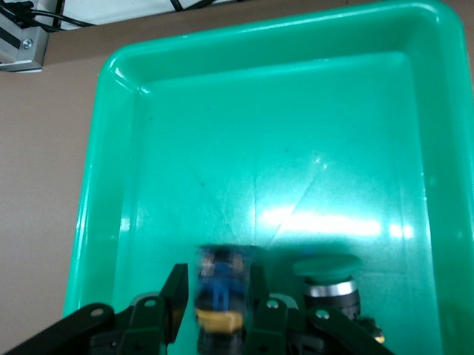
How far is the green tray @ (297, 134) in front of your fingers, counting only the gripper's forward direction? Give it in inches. 2 in
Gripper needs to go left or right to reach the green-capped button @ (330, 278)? right
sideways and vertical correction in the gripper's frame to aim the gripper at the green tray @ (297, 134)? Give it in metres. right 0.05 m, then up 0.09 m
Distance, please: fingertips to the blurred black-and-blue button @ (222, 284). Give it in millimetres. 27 mm
